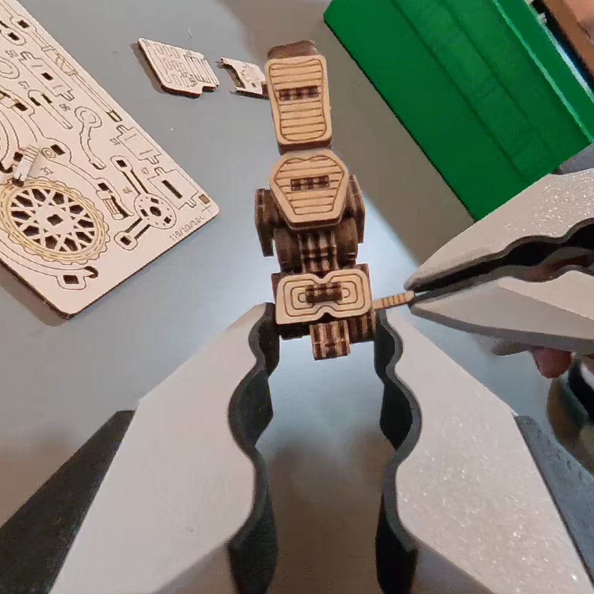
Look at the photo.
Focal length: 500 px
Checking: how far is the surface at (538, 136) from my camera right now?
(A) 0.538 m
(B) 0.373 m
B
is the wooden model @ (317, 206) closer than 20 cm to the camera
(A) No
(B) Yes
B
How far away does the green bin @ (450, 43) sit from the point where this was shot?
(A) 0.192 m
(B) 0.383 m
B
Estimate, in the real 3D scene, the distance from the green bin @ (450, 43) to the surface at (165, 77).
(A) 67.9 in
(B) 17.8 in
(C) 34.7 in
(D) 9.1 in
D
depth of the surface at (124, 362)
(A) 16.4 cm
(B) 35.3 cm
A
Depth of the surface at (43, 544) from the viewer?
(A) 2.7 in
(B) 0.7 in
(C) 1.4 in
A
